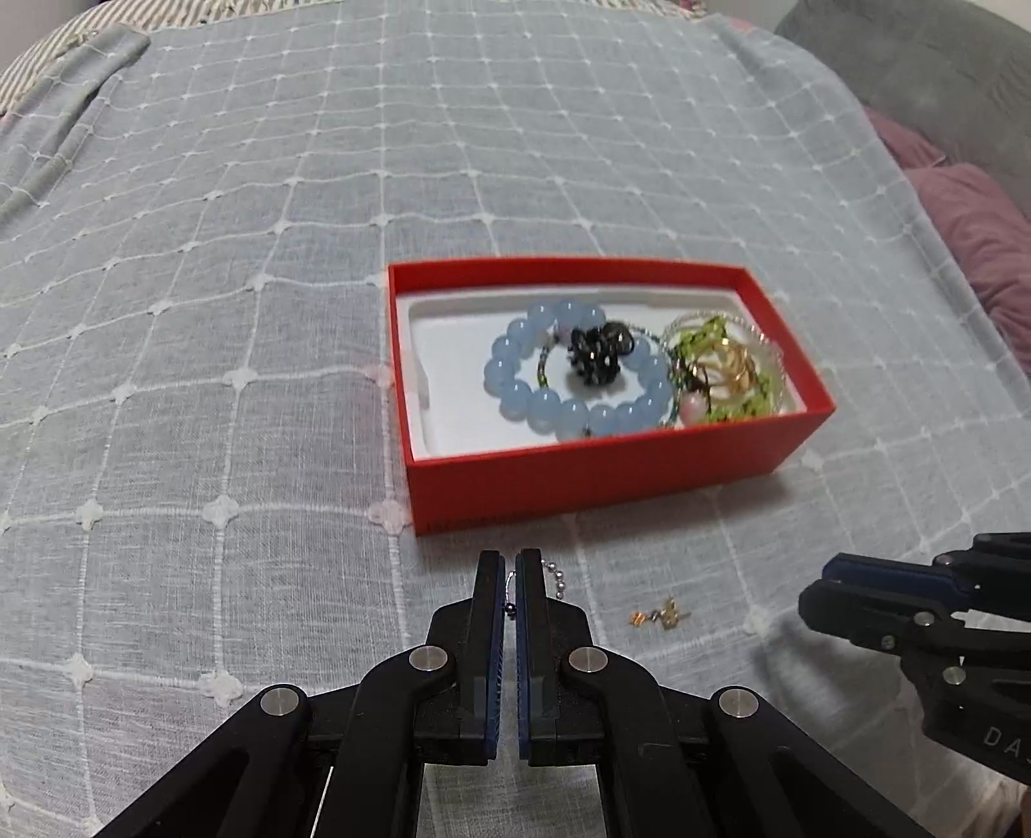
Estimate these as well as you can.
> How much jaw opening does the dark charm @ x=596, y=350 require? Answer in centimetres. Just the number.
2.5
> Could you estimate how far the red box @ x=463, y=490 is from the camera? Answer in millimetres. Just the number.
152
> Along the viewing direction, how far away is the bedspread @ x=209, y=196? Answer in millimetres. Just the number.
296
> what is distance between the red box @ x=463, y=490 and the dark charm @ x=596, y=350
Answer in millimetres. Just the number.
73
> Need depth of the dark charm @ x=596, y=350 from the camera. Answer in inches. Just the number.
6.9
